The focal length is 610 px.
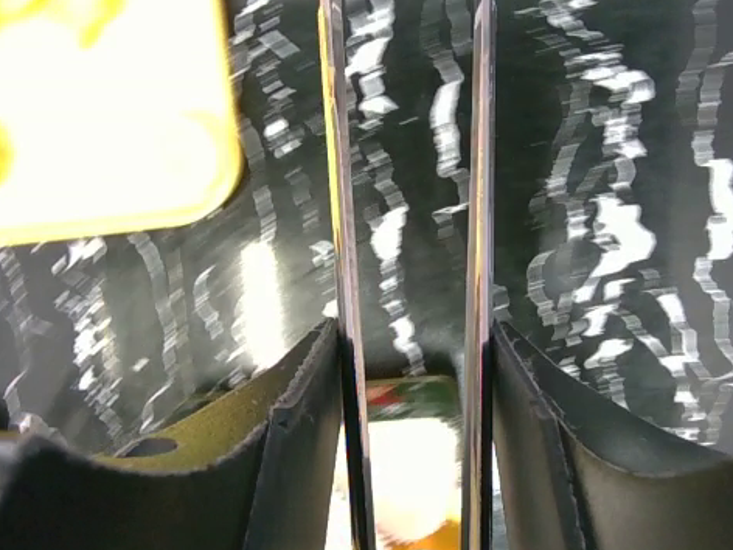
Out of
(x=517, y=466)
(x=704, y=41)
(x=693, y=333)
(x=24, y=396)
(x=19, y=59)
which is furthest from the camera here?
(x=24, y=396)

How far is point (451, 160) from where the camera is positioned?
322 mm

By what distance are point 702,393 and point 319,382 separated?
0.284 m

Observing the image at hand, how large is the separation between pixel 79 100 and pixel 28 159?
0.154 ft

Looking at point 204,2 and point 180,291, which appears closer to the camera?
point 204,2

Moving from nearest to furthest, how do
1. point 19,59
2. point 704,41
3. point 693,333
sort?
point 704,41
point 693,333
point 19,59

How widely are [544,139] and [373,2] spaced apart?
0.377 ft

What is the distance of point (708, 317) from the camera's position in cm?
31.1

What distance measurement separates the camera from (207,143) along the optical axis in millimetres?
333

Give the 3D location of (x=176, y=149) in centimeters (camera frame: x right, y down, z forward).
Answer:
(-10.3, -6.8, 33.8)

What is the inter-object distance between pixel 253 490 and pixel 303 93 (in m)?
0.286

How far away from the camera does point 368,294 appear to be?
34.2cm

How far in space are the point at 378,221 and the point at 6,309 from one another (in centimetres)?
23.3

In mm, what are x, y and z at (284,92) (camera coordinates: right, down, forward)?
(-44, -99, 331)

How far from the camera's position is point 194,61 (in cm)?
33.3

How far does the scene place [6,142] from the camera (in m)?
0.361

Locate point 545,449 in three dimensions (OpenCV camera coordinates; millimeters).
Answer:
(24, 23, 79)

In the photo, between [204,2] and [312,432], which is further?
[204,2]

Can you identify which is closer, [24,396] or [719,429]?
[719,429]

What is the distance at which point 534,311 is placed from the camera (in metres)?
0.327

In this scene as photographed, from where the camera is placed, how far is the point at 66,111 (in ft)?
1.155

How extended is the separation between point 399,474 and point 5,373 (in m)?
0.252

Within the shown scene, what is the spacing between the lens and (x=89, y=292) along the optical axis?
0.372 meters
